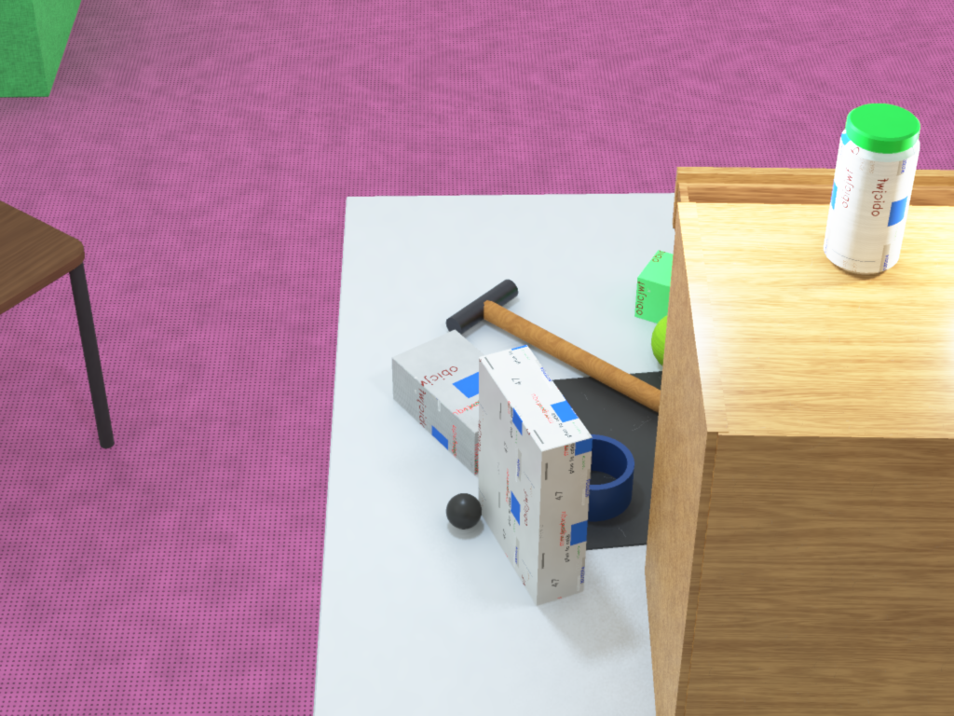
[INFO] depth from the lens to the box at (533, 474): 1.7m
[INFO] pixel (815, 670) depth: 1.5m
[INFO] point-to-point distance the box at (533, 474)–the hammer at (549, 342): 0.4m
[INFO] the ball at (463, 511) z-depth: 1.9m
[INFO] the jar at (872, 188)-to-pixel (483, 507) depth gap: 0.5m
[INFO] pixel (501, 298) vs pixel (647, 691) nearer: pixel (647, 691)
